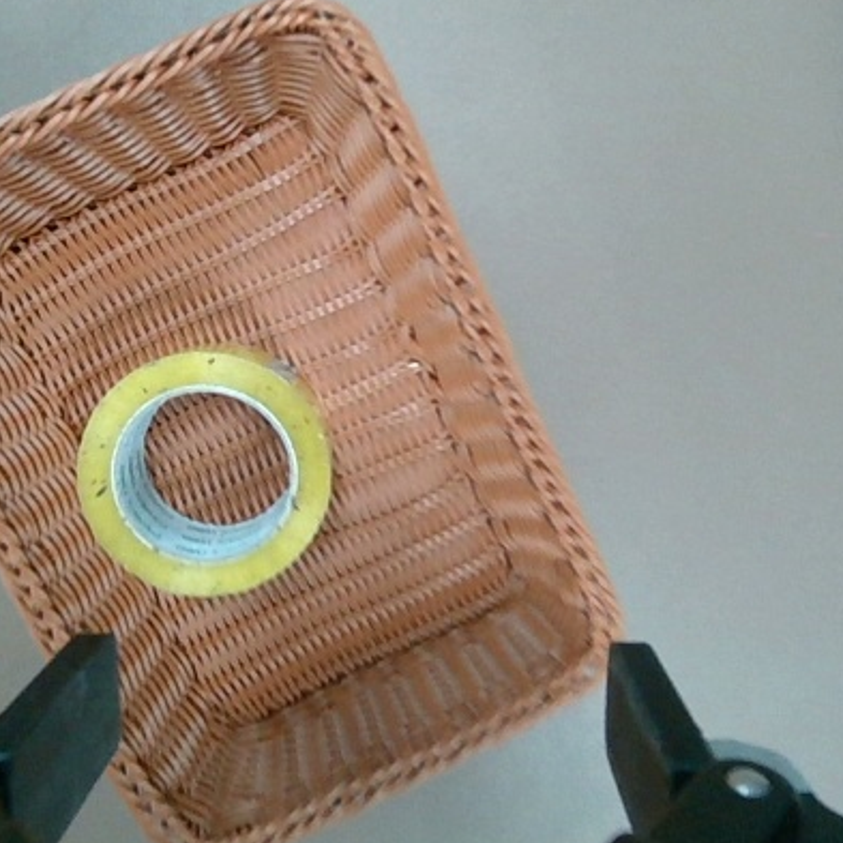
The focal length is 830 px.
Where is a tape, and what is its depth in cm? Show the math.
Location: (108, 468)
Opposite edges: (78, 483), (331, 464)
Apparent span = √((331 − 78)² + (483 − 464)²) = 254 px
Real span ≈ 11.2 cm
Distance from the camera = focal length × real span / apparent span = 830 × 11.2 / 254 = 36.6 cm
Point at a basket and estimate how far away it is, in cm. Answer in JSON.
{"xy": [432, 211], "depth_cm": 36.6}
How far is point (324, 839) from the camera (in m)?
0.45
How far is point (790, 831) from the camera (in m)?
0.10
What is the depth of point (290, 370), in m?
0.42
